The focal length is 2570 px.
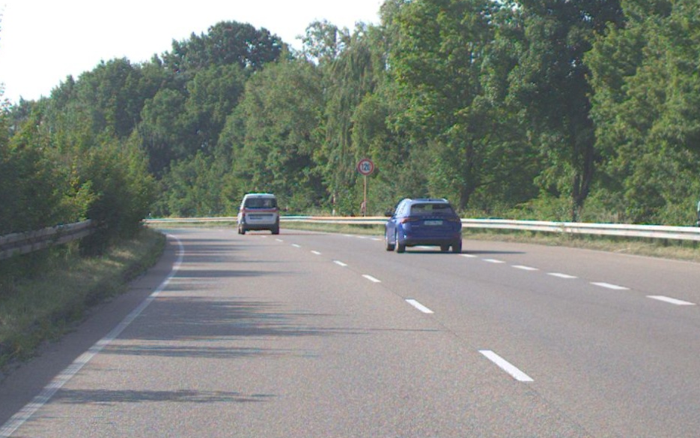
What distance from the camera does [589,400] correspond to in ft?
62.6

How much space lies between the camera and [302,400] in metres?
19.1

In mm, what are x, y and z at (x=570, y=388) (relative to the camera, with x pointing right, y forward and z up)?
(1748, 20309, -1328)

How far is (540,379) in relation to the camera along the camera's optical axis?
835 inches

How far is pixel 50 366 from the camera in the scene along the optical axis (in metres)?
22.8

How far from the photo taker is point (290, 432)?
54.0 feet

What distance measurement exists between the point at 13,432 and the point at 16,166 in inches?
504

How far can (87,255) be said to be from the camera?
41.9 metres

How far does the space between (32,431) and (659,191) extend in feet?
201

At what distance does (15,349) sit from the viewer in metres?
22.7

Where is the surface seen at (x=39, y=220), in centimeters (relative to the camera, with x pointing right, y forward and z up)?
(-379, 3131, -1)

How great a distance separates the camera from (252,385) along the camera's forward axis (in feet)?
67.9

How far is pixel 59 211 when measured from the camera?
3353cm

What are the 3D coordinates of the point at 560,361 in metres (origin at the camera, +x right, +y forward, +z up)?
(1.95, 23.79, -1.31)
